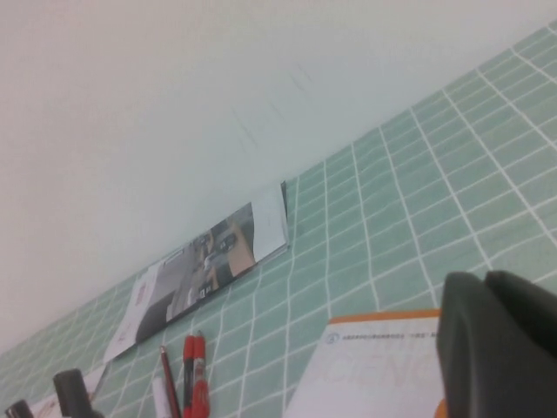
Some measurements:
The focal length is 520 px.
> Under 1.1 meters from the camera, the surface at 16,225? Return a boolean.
true
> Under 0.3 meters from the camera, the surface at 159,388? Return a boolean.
false
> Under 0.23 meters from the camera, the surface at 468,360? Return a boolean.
true
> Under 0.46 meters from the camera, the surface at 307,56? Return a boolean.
false
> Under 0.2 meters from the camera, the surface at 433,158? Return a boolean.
false
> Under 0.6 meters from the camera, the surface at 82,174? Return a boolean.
false
